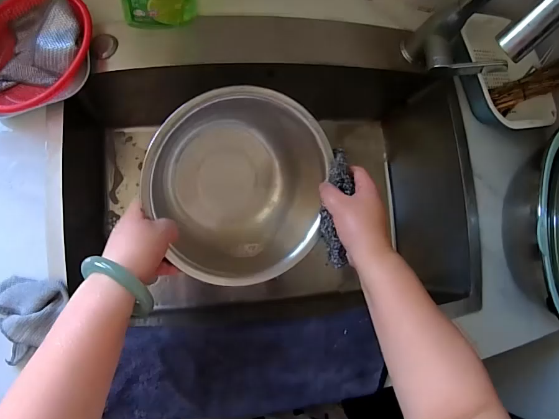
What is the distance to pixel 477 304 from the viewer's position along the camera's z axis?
510 mm

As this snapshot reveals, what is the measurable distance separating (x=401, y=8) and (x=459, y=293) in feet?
1.465

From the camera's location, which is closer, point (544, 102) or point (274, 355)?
point (274, 355)

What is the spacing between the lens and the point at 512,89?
48.1 cm

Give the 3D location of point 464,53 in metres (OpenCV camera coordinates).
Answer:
(0.292, -0.243, 0.511)

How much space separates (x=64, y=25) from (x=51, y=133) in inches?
5.19

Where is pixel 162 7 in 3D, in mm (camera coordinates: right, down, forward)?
(-132, -242, 392)

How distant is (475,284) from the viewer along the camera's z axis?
51.3 centimetres

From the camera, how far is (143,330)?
42.0cm

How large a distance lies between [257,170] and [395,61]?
28.0cm

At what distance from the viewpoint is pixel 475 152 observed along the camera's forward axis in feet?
1.771

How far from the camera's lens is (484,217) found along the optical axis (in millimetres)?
525

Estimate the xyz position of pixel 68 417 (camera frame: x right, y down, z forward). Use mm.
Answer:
(-153, 155, 221)

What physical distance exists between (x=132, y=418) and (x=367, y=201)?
1.200 ft

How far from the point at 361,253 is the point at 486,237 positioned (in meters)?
0.280

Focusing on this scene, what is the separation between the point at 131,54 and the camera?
592mm

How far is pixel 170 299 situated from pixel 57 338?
63.7 centimetres

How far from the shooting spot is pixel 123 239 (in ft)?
1.061

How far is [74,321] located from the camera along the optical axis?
0.262 m
